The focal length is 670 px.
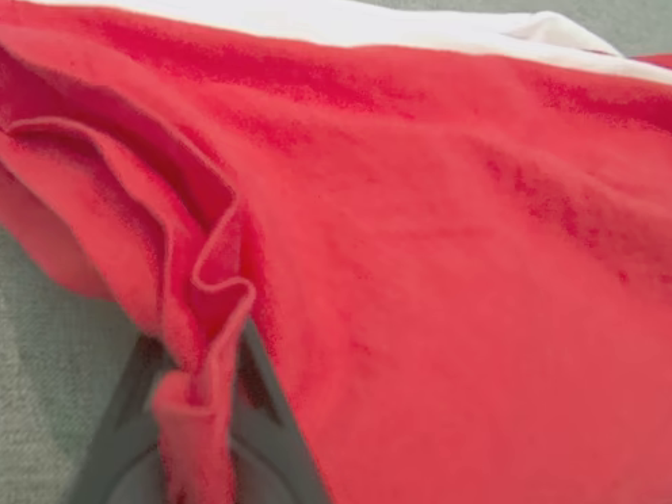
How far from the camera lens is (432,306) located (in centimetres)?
16.5

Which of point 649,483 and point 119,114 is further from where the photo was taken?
point 649,483

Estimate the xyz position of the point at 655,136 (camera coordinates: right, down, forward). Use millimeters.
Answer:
(99, -36, 239)

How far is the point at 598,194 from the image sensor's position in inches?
7.95

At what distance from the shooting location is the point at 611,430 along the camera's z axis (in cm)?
17.7

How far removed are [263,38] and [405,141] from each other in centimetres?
4.5

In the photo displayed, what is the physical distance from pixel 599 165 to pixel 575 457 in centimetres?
9.1

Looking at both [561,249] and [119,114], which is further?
[561,249]

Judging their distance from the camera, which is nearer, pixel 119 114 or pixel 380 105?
pixel 119 114

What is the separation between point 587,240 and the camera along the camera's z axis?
0.659ft

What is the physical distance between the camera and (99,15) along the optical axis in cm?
15.4

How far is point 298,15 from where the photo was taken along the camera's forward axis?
7.71 inches

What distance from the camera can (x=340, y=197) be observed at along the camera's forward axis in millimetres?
168

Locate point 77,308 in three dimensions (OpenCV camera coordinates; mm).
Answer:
(-53, 12, 130)

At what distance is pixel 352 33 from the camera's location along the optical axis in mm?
199

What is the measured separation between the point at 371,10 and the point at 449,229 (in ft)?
0.268

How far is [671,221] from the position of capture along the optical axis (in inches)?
8.22

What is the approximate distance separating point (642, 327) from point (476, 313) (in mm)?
54

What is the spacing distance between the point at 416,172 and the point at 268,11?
63 mm

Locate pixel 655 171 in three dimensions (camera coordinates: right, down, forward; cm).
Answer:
(9.5, -2.4, 22.8)

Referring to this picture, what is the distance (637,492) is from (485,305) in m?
0.059
